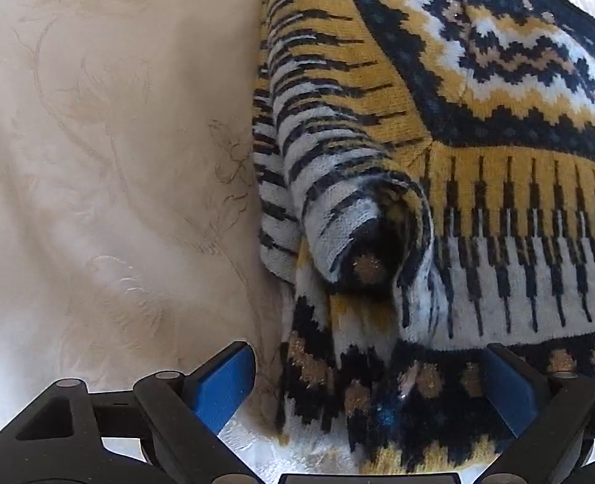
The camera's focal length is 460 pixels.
point (332, 35) z distance from camera = 0.175 m
Euclidean distance point (565, 206) to point (568, 442) = 0.132 m
viewer distance to point (568, 442) = 0.064 m
point (574, 305) distance from lens = 0.152 m
measured distance point (244, 451) to point (225, 376) = 0.048 m
